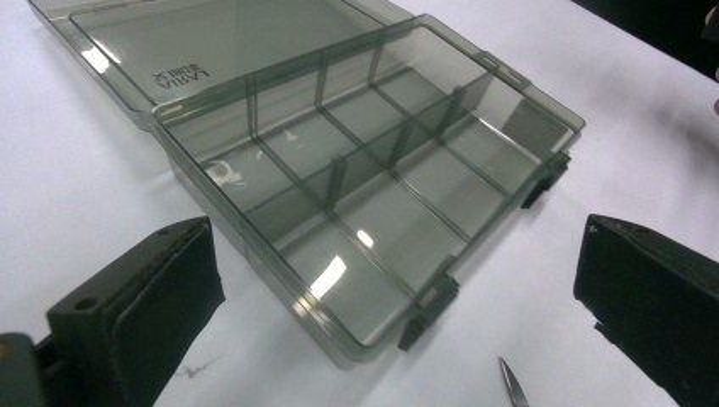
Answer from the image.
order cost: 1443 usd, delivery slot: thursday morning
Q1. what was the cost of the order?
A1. 1443 usd

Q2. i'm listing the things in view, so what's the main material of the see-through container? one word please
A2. plastic

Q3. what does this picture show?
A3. it shows an empty clear greyish compartment box with its lid open on a white surface, with black gripper jaws on either side and a pointed metal tip near the bottom.

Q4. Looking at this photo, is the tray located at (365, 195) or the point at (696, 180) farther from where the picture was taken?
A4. point at (696, 180)

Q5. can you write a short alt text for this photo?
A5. an open, see-through plastic box with dividers sits on a white surface between two dark gripper fingers.

